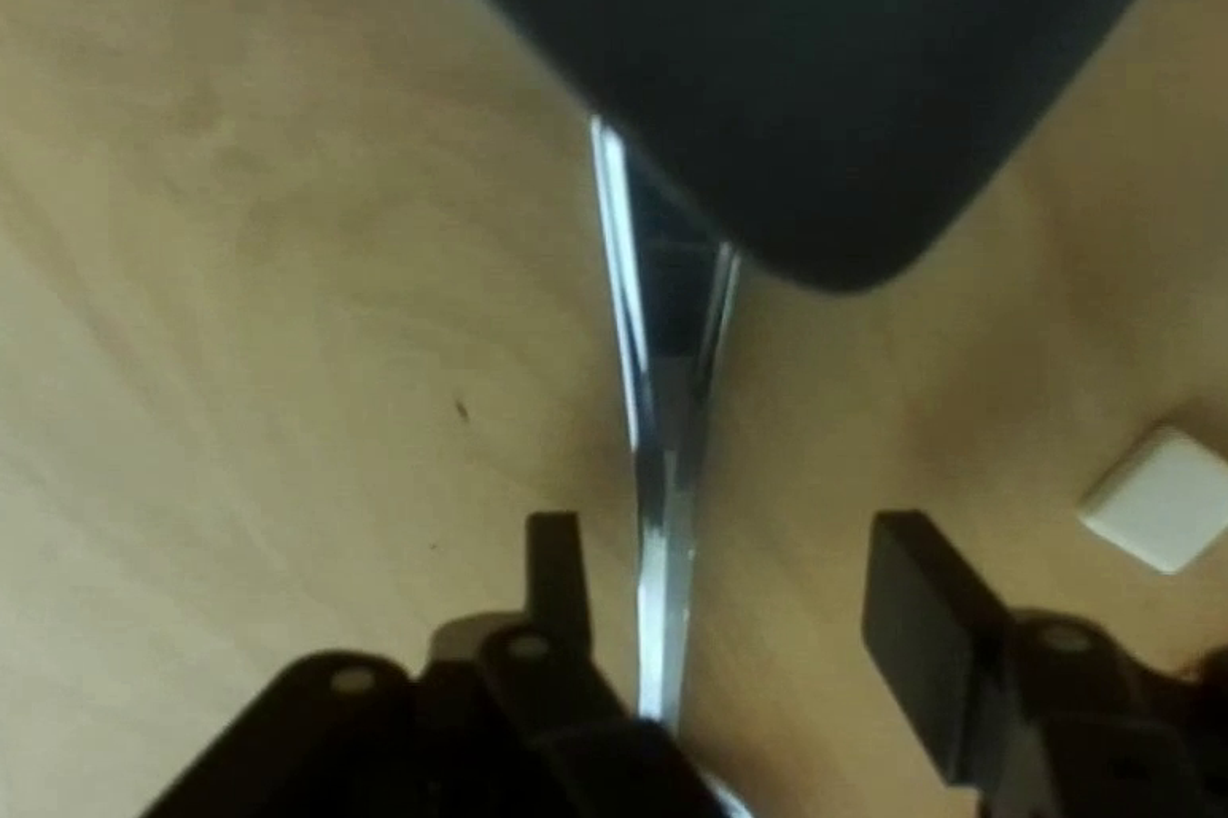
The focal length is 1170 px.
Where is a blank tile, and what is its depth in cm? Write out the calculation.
Position in the image: (1176, 494)
Edge pixels: (1121, 547), (1215, 454)
Apparent size = √((1215 - 1121)² + (547 - 454)²) = 132 px
Real size ≈ 1.8 cm
Distance = focal length · real size / apparent size = 1170 · 1.8 / 132 = 16.0 cm
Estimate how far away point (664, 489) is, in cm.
16.9
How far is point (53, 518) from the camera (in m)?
0.176
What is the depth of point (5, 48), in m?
0.143
